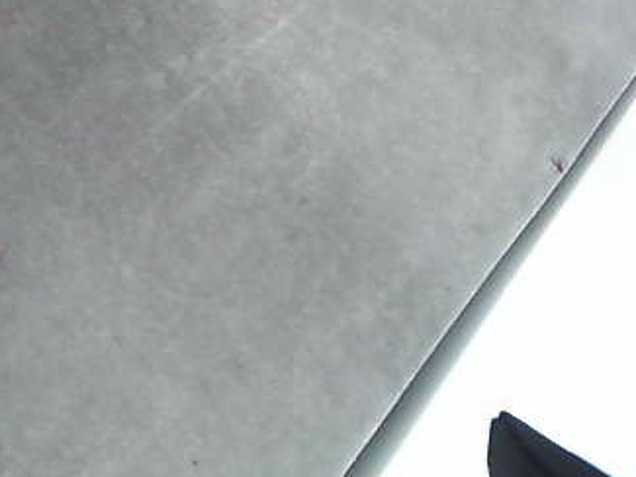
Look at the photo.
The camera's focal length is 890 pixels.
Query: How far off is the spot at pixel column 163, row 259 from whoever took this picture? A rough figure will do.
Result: The camera is separated from the spot at pixel column 163, row 259 by 31 cm.
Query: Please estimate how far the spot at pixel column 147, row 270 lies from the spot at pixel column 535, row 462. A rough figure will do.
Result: The distance separating the spot at pixel column 147, row 270 and the spot at pixel column 535, row 462 is roughly 22 cm.
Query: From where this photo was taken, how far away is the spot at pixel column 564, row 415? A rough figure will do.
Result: The distance between the lens and the spot at pixel column 564, row 415 is 41 cm.
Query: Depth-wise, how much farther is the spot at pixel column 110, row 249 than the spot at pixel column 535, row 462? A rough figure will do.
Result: Seen from the camera, the spot at pixel column 110, row 249 lies further off than the spot at pixel column 535, row 462 by about 20 cm.
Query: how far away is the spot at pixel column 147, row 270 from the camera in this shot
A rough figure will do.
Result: The spot at pixel column 147, row 270 has a depth from the camera of 31 cm.
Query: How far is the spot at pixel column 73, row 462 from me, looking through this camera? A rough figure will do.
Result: Relative to the camera, the spot at pixel column 73, row 462 sits at a depth of 28 cm.
